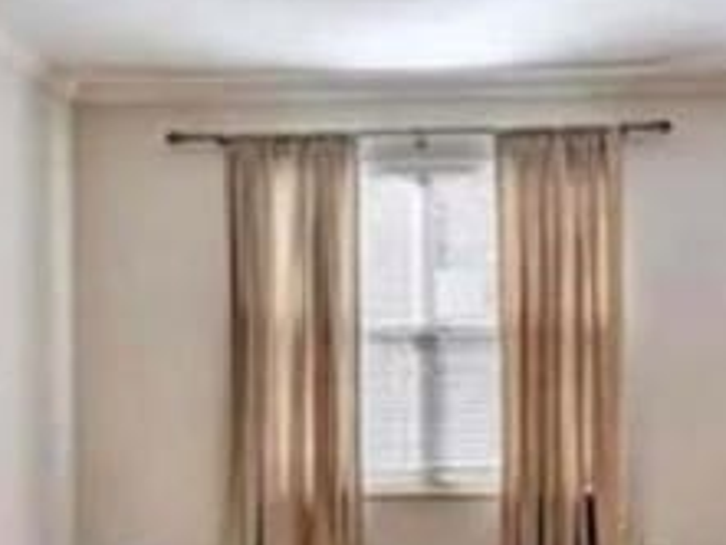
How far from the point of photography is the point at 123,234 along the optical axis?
6.74 m

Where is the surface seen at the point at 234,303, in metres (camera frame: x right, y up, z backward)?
(-0.65, -0.16, -6.55)

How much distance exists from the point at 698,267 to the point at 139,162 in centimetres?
293

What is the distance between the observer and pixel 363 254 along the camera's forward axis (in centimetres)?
658

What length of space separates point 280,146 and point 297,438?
149cm

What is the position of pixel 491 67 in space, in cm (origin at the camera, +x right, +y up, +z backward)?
(63, 100, -628)

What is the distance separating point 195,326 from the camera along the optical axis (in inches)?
263

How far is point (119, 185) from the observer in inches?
266

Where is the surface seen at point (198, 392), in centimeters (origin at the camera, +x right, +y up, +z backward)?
(-85, -63, -667)

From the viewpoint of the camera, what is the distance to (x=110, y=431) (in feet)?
22.0

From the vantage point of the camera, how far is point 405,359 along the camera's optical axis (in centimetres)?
659

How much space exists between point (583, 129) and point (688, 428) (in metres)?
1.61

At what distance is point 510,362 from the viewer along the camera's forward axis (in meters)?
6.36

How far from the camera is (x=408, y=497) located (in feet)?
21.4

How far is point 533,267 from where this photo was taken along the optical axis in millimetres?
6360

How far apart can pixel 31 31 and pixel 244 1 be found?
3.69ft

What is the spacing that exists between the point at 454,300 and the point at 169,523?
6.18 feet

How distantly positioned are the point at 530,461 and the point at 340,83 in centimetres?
214
